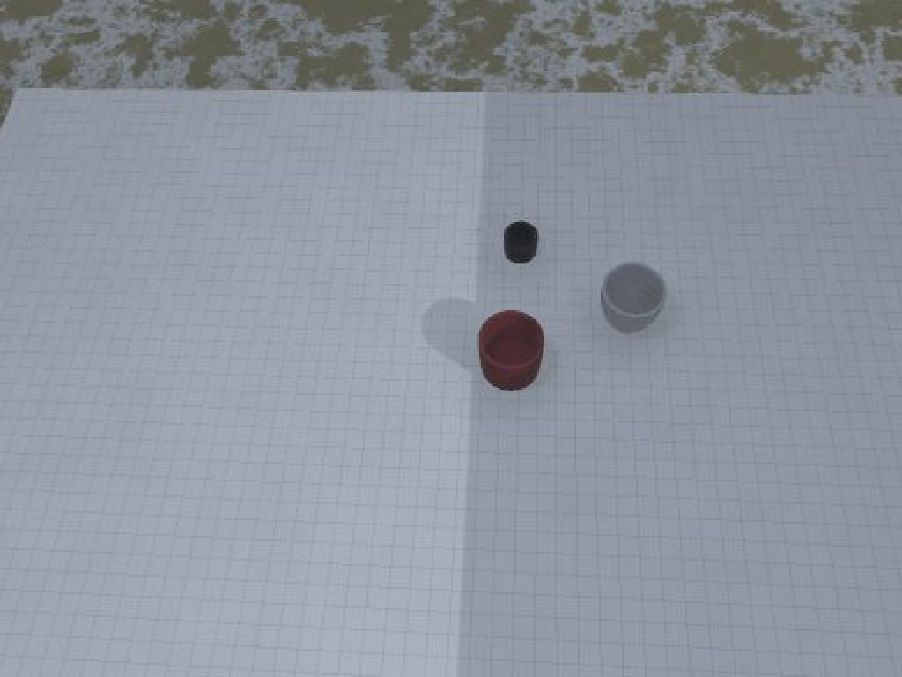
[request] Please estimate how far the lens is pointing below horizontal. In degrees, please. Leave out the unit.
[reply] 62
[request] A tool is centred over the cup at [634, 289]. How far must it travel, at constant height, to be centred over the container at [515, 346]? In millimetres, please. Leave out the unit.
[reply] 121
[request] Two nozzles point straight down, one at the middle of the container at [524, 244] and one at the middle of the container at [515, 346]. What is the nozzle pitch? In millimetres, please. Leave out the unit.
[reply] 127
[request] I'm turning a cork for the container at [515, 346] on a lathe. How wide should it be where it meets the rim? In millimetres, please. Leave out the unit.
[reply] 52
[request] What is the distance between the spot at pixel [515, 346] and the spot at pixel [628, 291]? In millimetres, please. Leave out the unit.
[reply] 119
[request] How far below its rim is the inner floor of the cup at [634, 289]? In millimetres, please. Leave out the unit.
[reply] 45
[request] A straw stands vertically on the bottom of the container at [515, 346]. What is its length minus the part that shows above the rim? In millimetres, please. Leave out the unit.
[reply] 47
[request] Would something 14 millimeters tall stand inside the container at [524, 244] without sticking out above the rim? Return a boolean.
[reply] true
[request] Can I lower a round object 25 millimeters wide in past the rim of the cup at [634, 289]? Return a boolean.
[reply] true
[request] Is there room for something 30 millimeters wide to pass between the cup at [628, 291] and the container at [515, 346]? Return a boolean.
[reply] true
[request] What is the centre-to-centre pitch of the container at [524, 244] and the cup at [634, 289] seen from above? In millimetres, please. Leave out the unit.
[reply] 125
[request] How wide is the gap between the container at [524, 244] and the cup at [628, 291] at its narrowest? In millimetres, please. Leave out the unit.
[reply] 80
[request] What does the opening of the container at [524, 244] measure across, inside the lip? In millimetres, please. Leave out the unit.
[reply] 28
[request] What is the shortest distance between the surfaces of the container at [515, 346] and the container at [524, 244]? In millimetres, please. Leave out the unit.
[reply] 81
